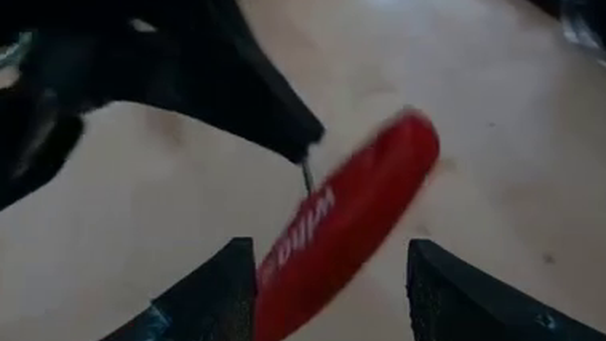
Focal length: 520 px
Prompt: Does the camera see the surface at [526, 92] from a shorter distance than the surface at [362, 173]?
a) No
b) Yes
Response: a

Prompt: How far off is the surface at [360, 301] from whoever took this picture?
a) 19 cm
b) 12 cm
c) 28 cm
Response: c

Prompt: farther from camera: the surface at [130, 285] or the surface at [486, 21]?
a) the surface at [130, 285]
b) the surface at [486, 21]
Response: b

